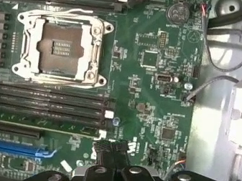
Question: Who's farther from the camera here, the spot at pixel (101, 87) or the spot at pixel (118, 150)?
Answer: spot at pixel (101, 87)

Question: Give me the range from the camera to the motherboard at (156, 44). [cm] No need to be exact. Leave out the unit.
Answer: 29

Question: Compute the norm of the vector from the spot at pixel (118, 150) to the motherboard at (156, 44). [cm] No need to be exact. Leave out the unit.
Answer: 16

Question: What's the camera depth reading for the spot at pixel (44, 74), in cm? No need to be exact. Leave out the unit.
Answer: 29

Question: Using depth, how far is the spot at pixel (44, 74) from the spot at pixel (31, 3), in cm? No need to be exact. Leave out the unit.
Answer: 8

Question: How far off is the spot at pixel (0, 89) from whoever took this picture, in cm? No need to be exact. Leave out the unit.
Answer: 30

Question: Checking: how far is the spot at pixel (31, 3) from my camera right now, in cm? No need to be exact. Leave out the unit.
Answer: 29

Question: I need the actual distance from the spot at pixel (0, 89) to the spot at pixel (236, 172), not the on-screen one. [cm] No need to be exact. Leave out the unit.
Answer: 27

